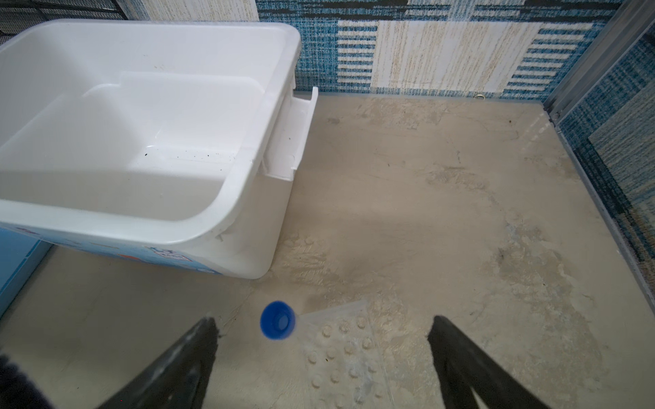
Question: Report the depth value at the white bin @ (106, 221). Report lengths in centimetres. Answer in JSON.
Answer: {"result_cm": 13}

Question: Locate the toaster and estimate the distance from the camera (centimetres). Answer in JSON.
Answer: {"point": null, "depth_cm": null}

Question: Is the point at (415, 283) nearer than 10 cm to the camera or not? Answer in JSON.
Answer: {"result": false}

